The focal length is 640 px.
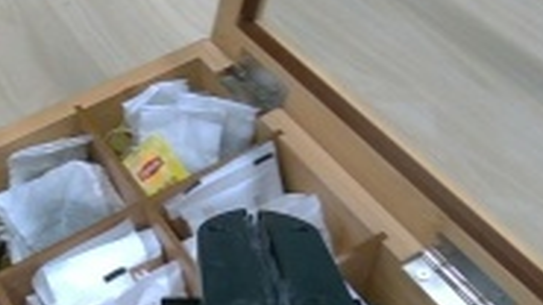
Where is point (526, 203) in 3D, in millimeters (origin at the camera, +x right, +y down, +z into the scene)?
(87, 18, 230)

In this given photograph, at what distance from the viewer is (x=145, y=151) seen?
0.299 m

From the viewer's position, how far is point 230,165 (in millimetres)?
281

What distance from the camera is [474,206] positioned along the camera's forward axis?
0.245 metres

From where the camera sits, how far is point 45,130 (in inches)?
11.70

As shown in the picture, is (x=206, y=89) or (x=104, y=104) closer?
(x=104, y=104)

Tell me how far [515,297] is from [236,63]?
172 millimetres

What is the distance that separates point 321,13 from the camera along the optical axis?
289 mm

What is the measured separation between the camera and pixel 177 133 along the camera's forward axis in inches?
11.95

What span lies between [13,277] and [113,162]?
0.070 metres

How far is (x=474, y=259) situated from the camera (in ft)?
0.789

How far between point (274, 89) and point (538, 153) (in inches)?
4.91

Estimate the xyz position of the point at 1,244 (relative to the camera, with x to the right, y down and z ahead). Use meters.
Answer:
(-0.125, 0.042, 0.279)

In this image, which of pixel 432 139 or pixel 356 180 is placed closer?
pixel 432 139

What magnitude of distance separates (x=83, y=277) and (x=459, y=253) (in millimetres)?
147

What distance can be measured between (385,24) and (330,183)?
0.220ft

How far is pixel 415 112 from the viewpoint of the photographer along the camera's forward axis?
0.855 feet

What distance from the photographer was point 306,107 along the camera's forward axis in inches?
11.61

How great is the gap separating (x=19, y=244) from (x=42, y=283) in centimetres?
2.1

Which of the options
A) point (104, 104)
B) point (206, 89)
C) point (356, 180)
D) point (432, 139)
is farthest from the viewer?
point (206, 89)

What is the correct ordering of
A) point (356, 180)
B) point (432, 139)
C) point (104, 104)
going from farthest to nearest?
point (104, 104) → point (356, 180) → point (432, 139)

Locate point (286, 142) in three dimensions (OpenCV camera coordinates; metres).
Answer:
(0.006, -0.004, 0.290)
